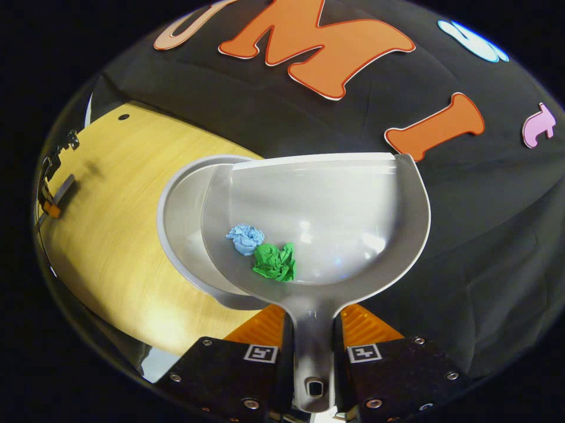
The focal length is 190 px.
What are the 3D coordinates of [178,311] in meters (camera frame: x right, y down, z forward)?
(-0.227, 0.228, 0.296)

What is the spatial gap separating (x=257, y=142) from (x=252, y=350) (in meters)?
0.583

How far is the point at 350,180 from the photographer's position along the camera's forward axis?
0.532 feet

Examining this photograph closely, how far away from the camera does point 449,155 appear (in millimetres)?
303

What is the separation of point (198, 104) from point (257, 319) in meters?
0.633

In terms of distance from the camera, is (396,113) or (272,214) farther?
(396,113)

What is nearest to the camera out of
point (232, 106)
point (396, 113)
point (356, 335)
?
point (356, 335)

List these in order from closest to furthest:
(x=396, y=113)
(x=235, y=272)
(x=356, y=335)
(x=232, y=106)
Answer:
(x=356, y=335) < (x=235, y=272) < (x=396, y=113) < (x=232, y=106)

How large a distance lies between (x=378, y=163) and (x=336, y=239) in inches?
3.62

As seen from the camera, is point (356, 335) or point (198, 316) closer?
point (356, 335)

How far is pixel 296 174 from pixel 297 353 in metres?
0.165

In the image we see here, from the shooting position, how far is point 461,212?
1.164 ft

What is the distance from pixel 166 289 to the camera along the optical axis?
31.5 cm

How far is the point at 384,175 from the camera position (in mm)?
155

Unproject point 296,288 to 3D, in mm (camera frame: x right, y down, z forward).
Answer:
(10, 72, 143)

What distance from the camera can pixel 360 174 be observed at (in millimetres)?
160

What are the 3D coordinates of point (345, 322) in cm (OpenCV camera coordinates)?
(3.5, 7.6, 9.0)

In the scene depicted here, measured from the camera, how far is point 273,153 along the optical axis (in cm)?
57.4

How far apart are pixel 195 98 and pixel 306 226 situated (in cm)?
56.3

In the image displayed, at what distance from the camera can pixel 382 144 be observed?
378mm

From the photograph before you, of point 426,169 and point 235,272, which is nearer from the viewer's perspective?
point 235,272

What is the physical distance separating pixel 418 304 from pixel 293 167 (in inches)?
25.29

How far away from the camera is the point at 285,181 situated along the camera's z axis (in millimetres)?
177
